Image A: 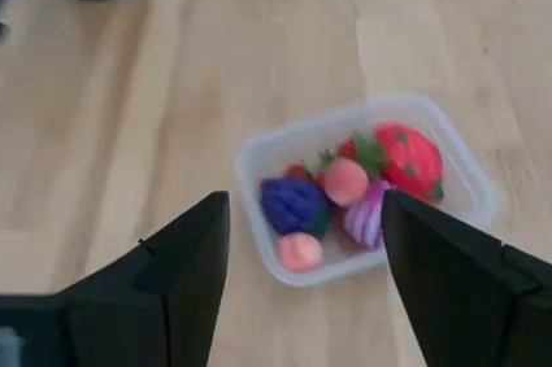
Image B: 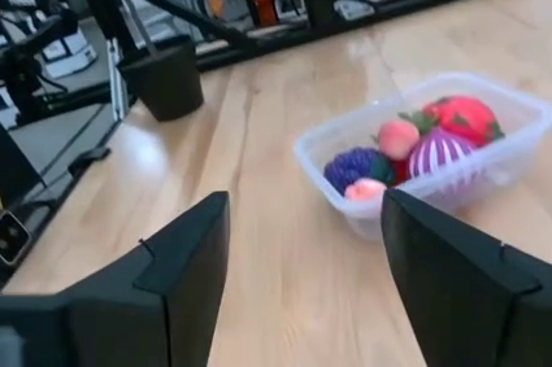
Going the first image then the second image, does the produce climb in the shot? yes
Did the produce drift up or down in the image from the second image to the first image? down
